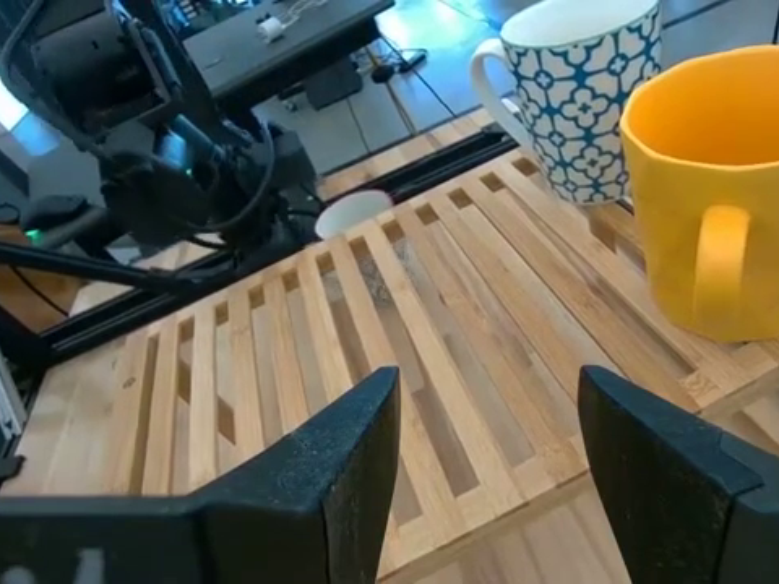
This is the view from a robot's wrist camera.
Operator: Would the jaws have to travel up or down in the wrist-cam image to be aimed directly at the orange mug at pixel (758, 179)?
Robot: Up.
Operator: How far across, left or right, is the blue-patterned white mug at pixel (581, 81) from the jaws? Roughly is fine.
Robot: Right 6 cm.
Operator: in gripper-cam coordinates, is the blue-patterned white mug at pixel (581, 81) an up move or a down move?
Robot: Up.
